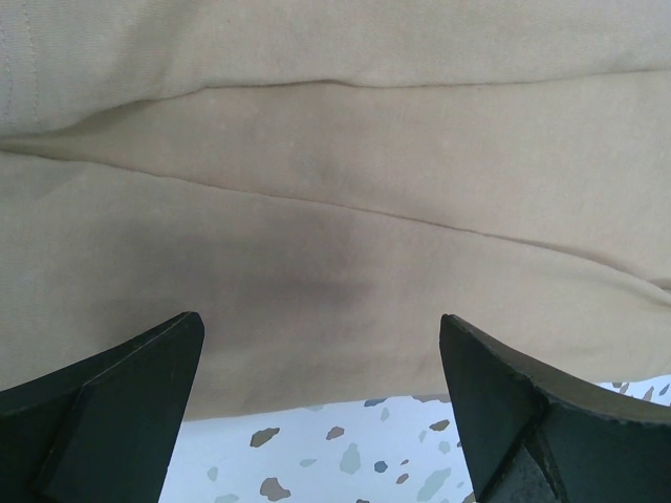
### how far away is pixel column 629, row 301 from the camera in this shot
around 0.26 m

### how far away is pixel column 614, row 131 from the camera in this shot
around 0.22 m

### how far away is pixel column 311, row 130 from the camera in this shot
around 0.16 m

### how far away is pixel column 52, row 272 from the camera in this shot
around 0.15 m

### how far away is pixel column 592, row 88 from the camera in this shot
around 0.20 m

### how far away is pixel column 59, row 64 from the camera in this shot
around 0.12 m

